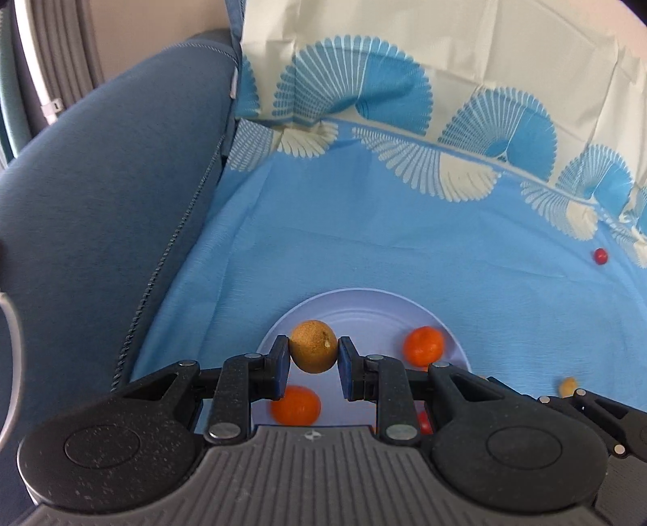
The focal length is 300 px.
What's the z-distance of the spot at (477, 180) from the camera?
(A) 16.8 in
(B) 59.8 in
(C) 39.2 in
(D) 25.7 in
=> A
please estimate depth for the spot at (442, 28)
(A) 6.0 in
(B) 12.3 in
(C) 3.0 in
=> B
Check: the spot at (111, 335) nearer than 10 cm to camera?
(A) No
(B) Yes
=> A
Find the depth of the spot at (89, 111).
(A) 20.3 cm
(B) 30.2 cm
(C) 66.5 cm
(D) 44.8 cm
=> A
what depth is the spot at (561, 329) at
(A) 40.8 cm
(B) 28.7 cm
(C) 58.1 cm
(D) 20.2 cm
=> B
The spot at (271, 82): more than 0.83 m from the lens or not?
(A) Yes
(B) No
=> B
